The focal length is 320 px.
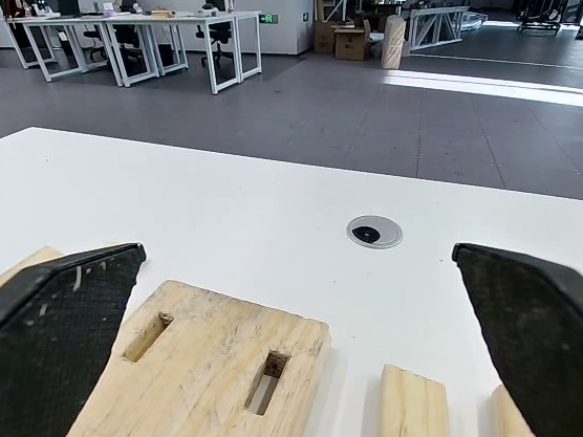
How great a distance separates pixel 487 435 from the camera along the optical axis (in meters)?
0.175

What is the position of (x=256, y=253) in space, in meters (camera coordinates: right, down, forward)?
(-0.035, 0.035, 0.315)

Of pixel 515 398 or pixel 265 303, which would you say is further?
pixel 265 303

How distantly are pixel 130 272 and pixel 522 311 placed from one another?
0.096 meters

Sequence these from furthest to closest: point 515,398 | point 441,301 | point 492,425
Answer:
point 441,301 → point 492,425 → point 515,398

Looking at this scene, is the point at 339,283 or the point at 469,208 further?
the point at 469,208

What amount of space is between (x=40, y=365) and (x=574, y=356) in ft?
0.306

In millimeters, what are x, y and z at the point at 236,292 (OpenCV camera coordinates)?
(-47, 64, 273)

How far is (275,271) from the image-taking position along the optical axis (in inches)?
11.48

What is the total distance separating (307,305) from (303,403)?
0.092m

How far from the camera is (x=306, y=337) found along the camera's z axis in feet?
0.671

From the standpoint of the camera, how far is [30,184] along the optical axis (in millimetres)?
444

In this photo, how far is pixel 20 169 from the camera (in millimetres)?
484

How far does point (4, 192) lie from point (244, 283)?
376 millimetres

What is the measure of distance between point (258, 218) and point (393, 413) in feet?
0.787

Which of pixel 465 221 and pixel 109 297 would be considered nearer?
pixel 109 297

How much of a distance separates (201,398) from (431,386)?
0.431ft

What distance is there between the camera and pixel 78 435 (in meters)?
0.161

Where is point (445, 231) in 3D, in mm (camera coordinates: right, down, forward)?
(162, 14, 331)

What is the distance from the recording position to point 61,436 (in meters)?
0.061

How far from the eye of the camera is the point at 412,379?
0.599ft

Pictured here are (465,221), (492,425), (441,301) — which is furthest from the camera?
(465,221)

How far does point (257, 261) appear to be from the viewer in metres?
0.305
